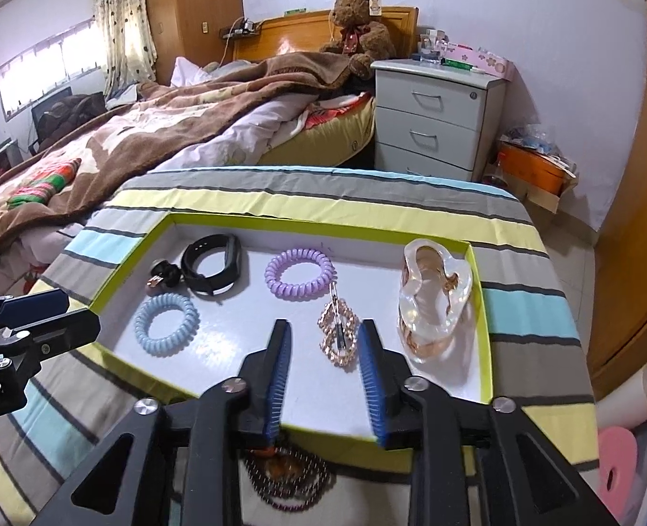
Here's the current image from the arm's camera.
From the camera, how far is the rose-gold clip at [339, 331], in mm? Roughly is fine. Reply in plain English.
Roughly 190 mm.
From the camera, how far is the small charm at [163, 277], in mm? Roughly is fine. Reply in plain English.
Roughly 220 mm.
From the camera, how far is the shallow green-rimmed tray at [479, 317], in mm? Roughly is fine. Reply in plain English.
Roughly 165 mm.
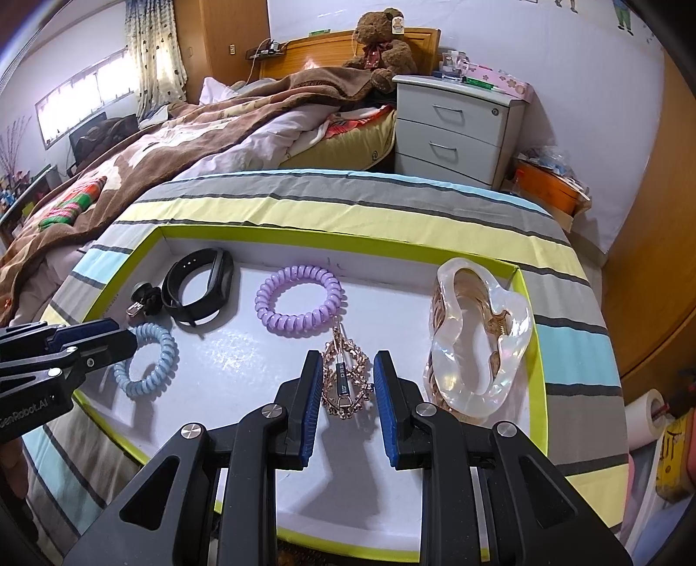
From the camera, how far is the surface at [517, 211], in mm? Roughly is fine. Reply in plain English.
Roughly 236 mm.
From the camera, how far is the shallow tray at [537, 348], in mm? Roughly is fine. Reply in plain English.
Roughly 102 mm.
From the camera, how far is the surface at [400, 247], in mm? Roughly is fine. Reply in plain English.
Roughly 154 mm.
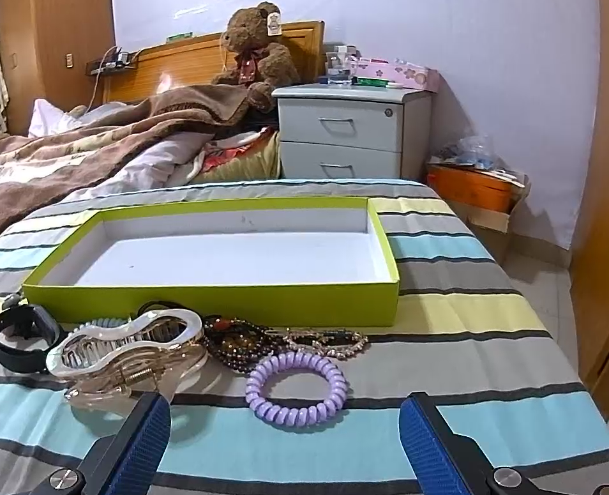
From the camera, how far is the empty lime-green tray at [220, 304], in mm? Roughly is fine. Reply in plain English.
Roughly 246 mm.
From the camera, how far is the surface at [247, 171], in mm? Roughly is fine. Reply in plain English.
Roughly 1156 mm.
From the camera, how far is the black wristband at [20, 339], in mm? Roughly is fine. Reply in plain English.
Roughly 239 mm.
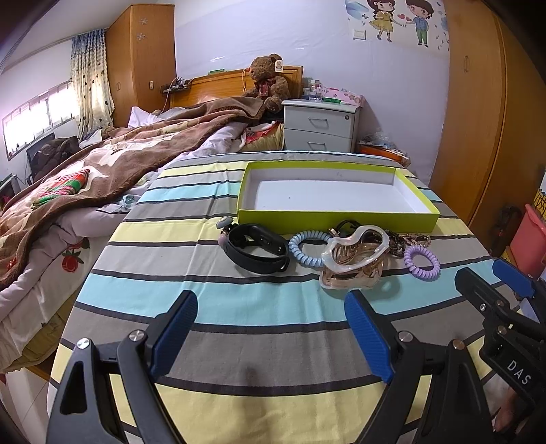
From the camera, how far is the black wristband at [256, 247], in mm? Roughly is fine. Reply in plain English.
Roughly 232 mm.
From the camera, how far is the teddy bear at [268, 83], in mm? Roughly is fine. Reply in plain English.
Roughly 1078 mm.
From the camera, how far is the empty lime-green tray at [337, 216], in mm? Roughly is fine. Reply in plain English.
Roughly 226 mm.
